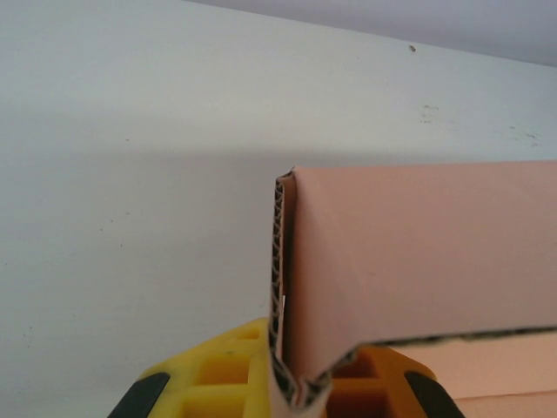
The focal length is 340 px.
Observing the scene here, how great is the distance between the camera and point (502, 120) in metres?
0.43

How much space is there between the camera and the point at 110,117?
269 millimetres

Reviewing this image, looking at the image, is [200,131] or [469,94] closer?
[200,131]

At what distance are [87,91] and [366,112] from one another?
266 mm

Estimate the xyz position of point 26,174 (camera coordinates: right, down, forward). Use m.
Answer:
(-0.167, -0.023, 0.226)

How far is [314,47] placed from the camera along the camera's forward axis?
40.3 centimetres

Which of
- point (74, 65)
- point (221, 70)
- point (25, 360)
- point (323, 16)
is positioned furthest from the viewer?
point (323, 16)

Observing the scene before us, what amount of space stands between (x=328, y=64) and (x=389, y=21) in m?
0.12

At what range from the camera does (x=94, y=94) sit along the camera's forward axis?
0.28m

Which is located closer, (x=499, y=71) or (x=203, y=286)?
(x=203, y=286)

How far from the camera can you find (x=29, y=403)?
0.17 m

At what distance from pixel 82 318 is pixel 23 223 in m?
0.07

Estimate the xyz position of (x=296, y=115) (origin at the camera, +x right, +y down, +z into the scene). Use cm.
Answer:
(2.0, -9.1, 33.1)

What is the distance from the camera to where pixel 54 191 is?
0.738ft

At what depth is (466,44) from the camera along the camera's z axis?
1.588 feet

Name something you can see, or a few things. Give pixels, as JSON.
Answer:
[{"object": "paper box", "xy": [409, 271]}]

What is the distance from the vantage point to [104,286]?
0.663 feet

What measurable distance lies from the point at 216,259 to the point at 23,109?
18.5cm
